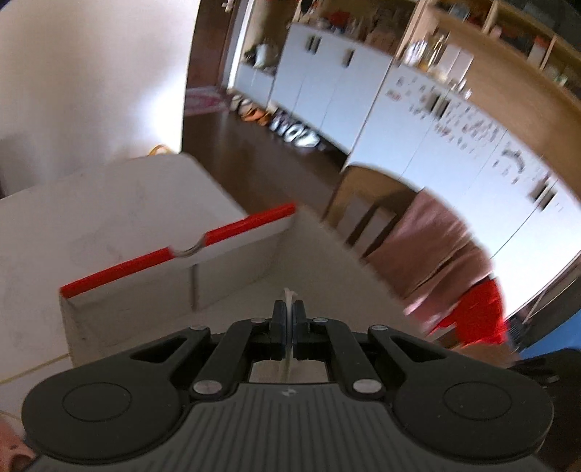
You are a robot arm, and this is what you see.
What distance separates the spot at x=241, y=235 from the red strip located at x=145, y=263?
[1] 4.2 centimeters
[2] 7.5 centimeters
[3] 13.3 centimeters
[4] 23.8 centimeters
2
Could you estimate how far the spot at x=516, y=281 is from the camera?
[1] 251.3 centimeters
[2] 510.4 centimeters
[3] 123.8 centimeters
3
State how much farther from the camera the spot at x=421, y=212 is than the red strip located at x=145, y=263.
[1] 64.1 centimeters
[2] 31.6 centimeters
2
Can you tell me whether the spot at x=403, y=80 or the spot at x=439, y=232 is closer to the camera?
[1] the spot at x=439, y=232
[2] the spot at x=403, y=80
1
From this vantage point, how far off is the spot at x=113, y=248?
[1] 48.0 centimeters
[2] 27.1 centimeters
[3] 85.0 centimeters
2
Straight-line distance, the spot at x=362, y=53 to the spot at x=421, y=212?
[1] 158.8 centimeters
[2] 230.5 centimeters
1
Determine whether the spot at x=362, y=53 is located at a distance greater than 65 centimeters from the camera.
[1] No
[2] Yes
2
